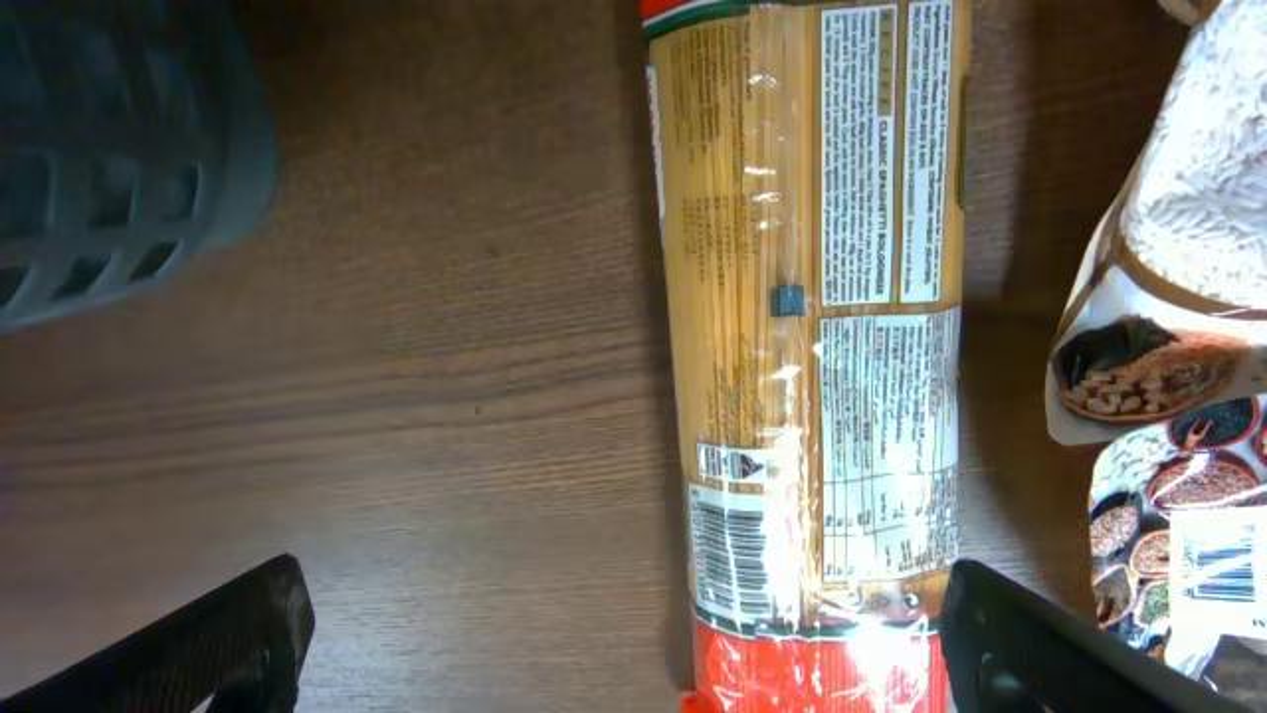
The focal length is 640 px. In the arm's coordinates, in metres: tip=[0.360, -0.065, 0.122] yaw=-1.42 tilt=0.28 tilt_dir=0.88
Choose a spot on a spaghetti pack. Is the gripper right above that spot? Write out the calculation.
Spaghetti pack: at (812, 298)
Going straight down, the gripper lands at: (693, 398)
Gap right in the picture ≈ 0.032 m
Gap up in the picture ≈ 0.032 m
Picture right, in the arm's axes = (cos(yaw), sin(yaw)) = (cos(-1.42), sin(-1.42)) = (0.150, -0.989)
Picture up, in the arm's axes = (-sin(yaw), cos(yaw)) = (0.989, 0.150)
Move = gap right × picture right + gap up × picture up = 0.032 × (0.150, -0.989) + 0.032 × (0.989, 0.150) = (0.036, -0.027) m
Target = tip + move = (0.360, -0.065) + (0.036, -0.027) = (0.396, -0.092) m
Distance to move = √(0.036² + (-0.027)²) = 0.045 m
Lined up (within 0.02 m)? 0.045 ≥ 0.02, so no
